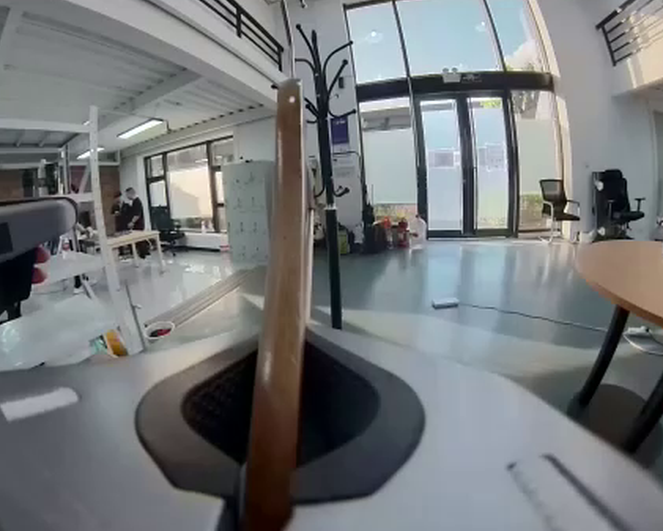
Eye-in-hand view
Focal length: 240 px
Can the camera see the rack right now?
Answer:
Yep.
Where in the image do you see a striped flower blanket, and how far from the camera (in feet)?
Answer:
There isn't a striped flower blanket in this view.
